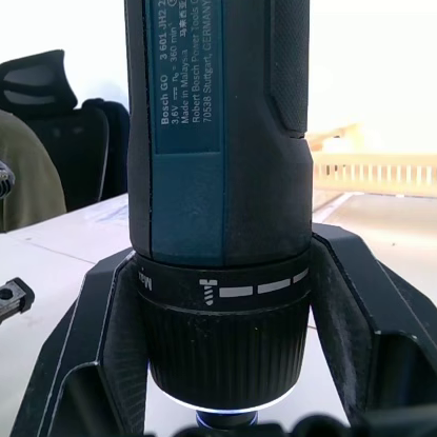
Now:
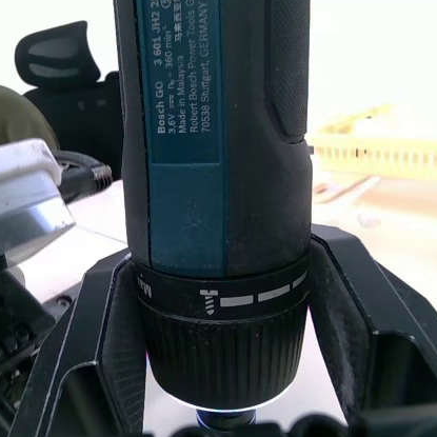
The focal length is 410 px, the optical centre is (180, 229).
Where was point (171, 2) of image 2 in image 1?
moved
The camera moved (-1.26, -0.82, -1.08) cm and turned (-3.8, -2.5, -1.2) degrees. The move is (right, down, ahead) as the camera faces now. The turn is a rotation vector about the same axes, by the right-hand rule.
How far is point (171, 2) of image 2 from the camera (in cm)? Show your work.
In image 1: it moved, so can't triangulate
Estimated depth ≈ 6.2 cm
